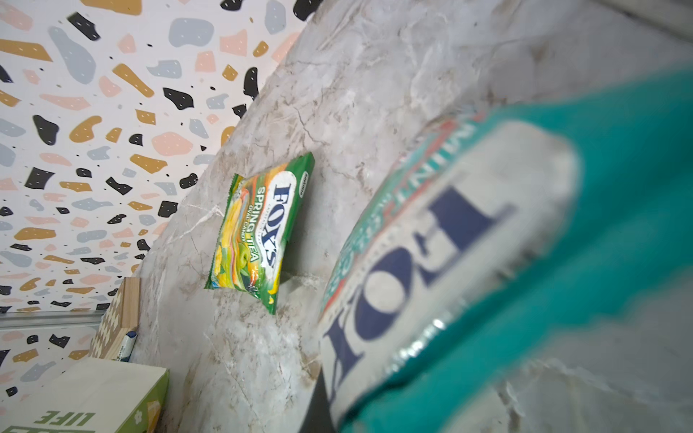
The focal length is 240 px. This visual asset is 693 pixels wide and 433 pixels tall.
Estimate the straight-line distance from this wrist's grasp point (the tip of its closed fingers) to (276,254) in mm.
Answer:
121

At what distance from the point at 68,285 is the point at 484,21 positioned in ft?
3.263

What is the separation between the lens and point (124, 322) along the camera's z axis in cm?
48.7

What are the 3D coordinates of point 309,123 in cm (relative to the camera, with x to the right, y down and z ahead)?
(-3.6, -9.9, 27.9)

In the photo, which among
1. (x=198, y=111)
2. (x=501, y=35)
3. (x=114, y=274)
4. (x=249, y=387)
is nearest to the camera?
(x=501, y=35)

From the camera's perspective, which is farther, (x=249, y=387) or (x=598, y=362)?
(x=249, y=387)

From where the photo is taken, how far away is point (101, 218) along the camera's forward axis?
0.522 meters

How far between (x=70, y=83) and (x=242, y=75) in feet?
0.755

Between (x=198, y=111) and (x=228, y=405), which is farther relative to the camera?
(x=198, y=111)

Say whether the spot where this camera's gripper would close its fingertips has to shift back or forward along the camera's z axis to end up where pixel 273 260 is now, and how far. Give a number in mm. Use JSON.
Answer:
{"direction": "forward", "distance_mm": 107}

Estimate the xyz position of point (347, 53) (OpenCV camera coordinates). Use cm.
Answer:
(0.7, -16.6, 26.7)

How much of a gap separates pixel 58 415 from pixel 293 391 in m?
0.282

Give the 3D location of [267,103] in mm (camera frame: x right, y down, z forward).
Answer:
(-109, -156, 362)

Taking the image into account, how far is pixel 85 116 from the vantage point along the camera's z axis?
37.6 centimetres

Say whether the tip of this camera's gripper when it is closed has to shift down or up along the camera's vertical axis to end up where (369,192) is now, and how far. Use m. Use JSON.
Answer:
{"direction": "up", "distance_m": 0.068}

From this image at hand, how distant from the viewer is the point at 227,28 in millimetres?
347

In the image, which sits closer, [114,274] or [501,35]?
[501,35]

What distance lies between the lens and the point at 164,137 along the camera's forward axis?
43.7 cm

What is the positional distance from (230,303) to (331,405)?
0.899 ft

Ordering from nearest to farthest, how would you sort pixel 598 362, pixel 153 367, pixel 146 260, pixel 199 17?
pixel 598 362, pixel 199 17, pixel 153 367, pixel 146 260

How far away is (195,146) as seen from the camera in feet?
1.530

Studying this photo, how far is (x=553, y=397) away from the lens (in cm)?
10.7

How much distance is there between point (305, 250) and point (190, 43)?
340 millimetres

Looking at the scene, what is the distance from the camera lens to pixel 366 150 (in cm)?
21.3

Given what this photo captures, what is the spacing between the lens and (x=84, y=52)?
0.322m

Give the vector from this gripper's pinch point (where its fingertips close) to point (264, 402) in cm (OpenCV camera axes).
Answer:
(-7.1, 10.9, 12.6)

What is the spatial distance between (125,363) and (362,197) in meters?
0.429
